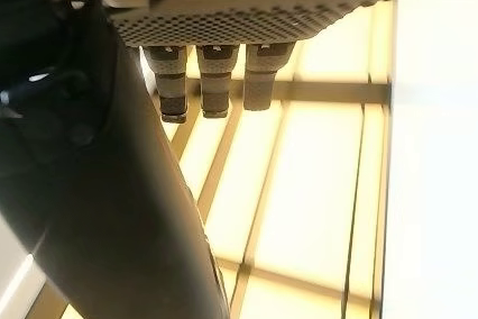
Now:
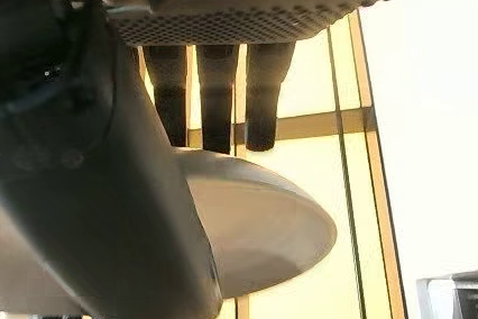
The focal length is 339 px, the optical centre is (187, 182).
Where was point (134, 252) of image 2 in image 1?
on the gripper
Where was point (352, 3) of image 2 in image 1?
on the gripper
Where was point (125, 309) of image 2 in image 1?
on the gripper
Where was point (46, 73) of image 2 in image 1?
on the gripper
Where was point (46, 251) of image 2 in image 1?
on the gripper
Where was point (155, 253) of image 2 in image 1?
on the gripper
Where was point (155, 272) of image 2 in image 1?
on the gripper
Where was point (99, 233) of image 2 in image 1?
on the gripper
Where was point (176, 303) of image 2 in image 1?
on the gripper
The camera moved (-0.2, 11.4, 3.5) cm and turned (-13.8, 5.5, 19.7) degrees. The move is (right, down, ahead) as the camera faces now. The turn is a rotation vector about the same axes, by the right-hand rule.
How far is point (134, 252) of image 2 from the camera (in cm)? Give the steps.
Same point in image 1: it moves with the camera, so can't triangulate
Depth ~ 6.7 cm
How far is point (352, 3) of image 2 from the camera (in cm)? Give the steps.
Same point in image 1: it moves with the camera, so can't triangulate
Depth ~ 6.9 cm
